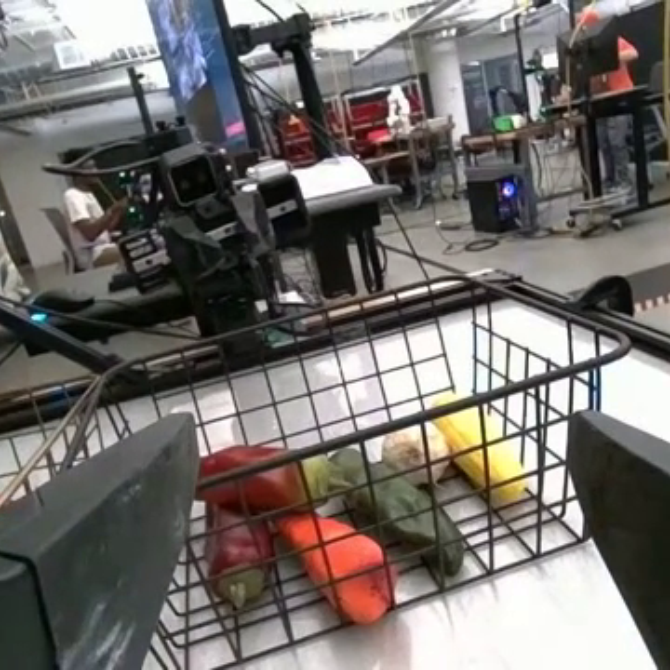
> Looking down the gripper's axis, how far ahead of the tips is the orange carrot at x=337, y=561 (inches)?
Moving straight along its axis, the tool tip reaches the level of the orange carrot at x=337, y=561 after 6.5 inches.
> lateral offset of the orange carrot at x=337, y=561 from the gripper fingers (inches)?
To line the gripper up with the orange carrot at x=337, y=561, it needs to move 0.2 inches to the left.
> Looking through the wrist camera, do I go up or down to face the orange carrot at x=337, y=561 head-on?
To point straight at the orange carrot at x=337, y=561, the robot's hand shifts in its camera picture down.
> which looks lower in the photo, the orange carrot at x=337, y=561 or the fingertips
The orange carrot at x=337, y=561 is lower in the photo.
